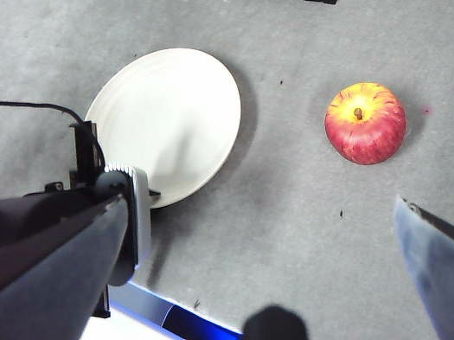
Which way should the camera pan to push the apple further from the centre of the view, left or right? Answer: left
Seen through the front of a slide of this image, which side holds the apple, left or right? Answer: right
